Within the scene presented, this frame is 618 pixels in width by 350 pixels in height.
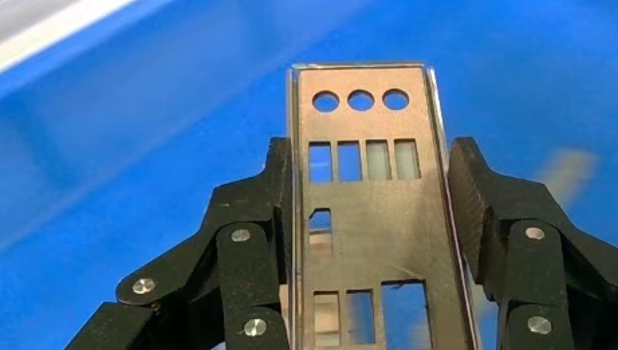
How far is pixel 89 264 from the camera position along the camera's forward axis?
26.2cm

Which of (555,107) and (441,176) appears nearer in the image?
(441,176)

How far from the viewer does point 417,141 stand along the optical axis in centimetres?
17.1

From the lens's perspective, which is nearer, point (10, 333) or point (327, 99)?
point (327, 99)

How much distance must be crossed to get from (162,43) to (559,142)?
19.4 centimetres

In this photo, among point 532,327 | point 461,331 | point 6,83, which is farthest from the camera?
point 6,83

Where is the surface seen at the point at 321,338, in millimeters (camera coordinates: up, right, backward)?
(-39, 3, -143)

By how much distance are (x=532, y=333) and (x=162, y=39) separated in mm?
220

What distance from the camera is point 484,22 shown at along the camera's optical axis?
32.6 centimetres

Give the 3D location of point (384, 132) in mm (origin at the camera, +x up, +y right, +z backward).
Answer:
(13, 22, -173)

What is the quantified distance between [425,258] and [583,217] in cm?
13.5

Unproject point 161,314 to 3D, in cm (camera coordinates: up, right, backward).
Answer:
(-2.5, -2.7, -10.8)

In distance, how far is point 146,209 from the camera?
0.277 m

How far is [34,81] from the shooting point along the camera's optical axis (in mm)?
236

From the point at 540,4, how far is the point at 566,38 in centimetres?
2.9

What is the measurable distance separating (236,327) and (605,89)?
262 mm

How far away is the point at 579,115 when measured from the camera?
283 mm

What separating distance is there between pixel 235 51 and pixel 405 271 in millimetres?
187

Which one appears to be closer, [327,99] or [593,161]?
[327,99]

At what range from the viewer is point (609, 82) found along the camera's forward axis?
29.3 centimetres

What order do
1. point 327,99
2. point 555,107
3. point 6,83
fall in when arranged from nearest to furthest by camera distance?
point 327,99
point 6,83
point 555,107

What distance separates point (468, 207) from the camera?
14.4 cm

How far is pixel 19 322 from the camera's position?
24.8 cm
